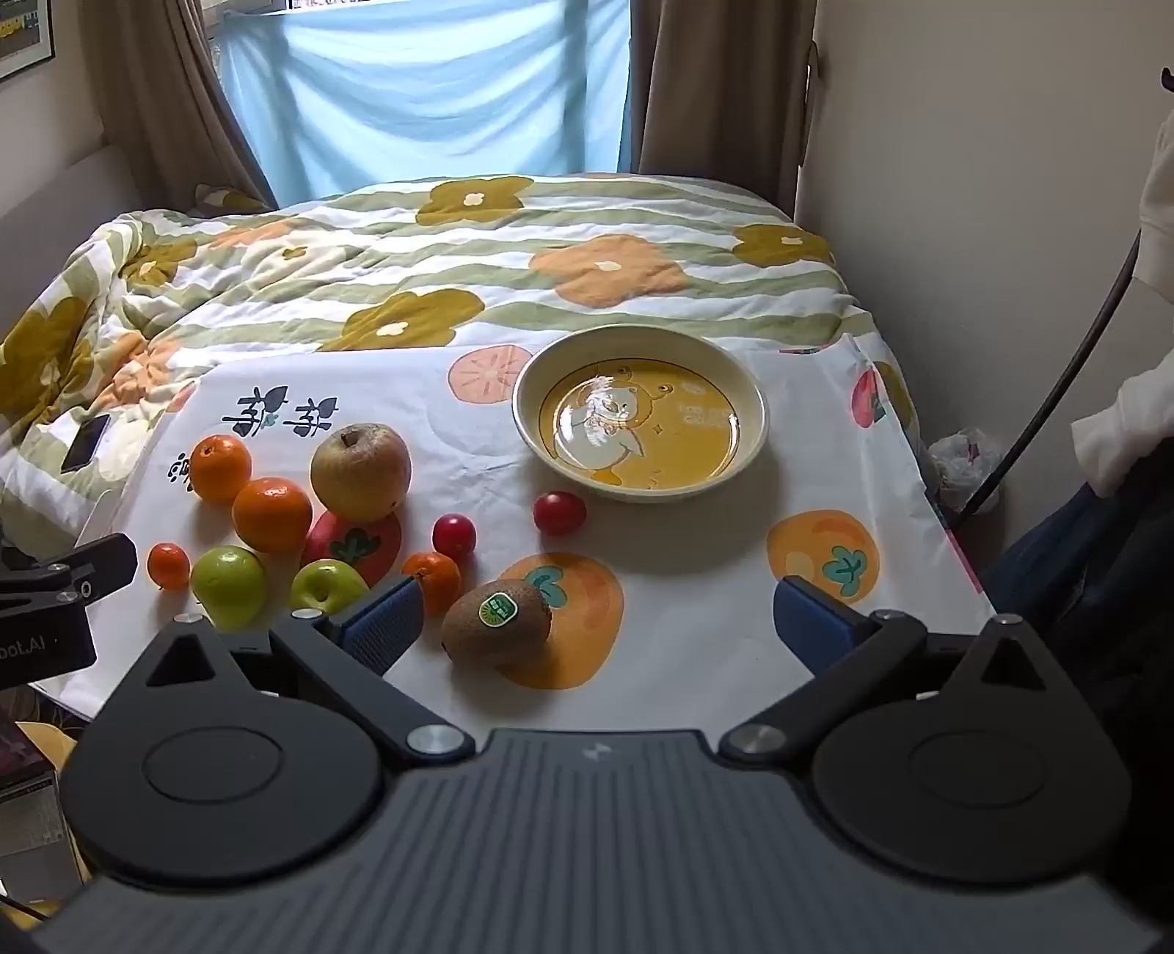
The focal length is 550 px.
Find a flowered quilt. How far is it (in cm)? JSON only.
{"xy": [165, 296], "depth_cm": 91.6}
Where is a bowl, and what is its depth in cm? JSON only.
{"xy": [633, 412], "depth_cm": 45.2}
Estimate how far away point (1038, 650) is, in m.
0.060
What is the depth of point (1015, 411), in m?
0.717
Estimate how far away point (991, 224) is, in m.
0.697
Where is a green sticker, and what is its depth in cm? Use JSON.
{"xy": [499, 607], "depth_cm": 29.4}
